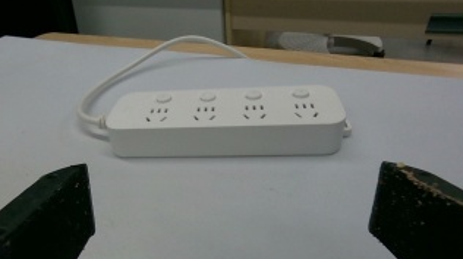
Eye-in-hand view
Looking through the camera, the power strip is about 257 mm away.
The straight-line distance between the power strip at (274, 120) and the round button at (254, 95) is 42 mm.
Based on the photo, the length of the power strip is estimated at 200 mm.
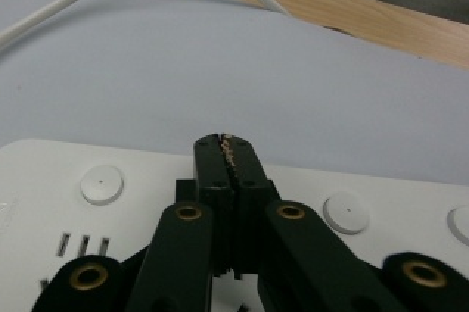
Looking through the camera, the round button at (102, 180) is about 112 mm away.
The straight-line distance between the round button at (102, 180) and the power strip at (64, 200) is 14 mm.
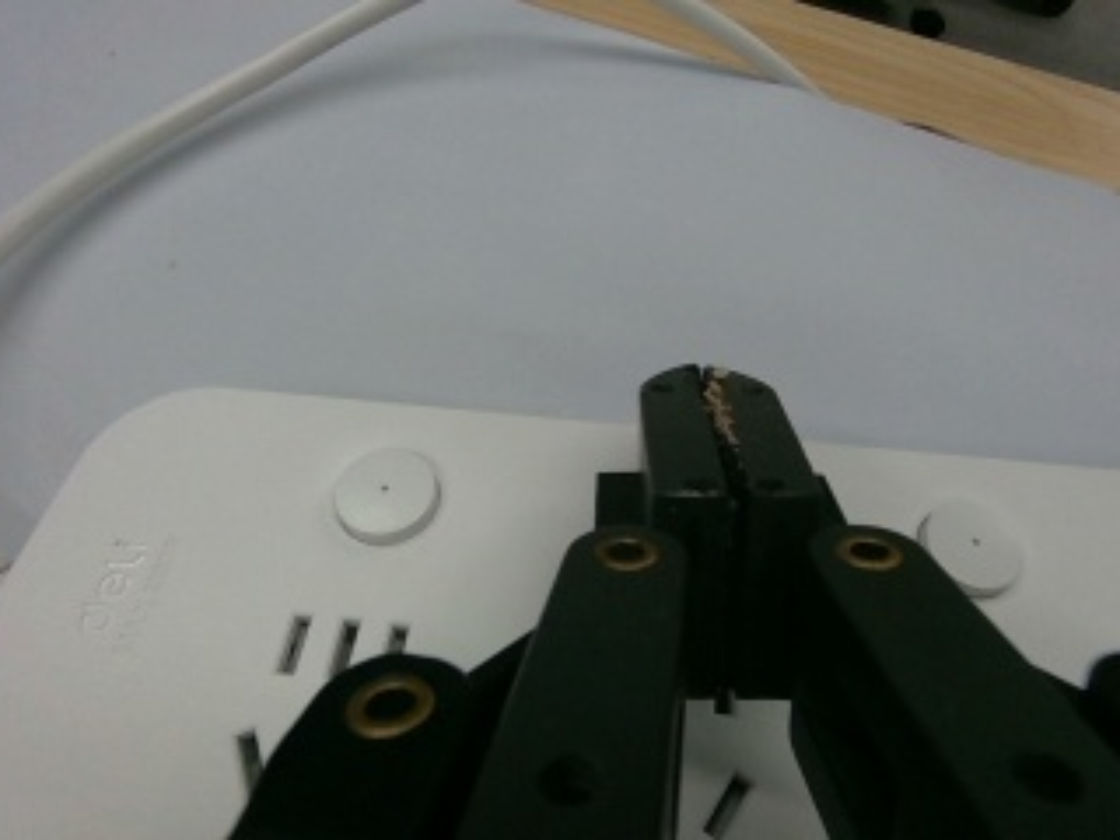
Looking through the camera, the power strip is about 106 mm away.
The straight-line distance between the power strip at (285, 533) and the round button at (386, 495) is 15 mm.
